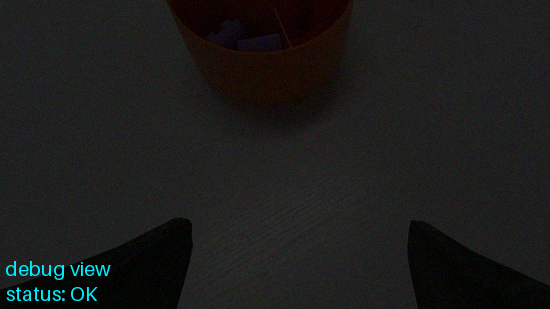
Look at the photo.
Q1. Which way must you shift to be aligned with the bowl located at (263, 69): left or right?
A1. Left.

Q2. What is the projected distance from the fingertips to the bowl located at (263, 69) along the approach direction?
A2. 17.6 centimetres.

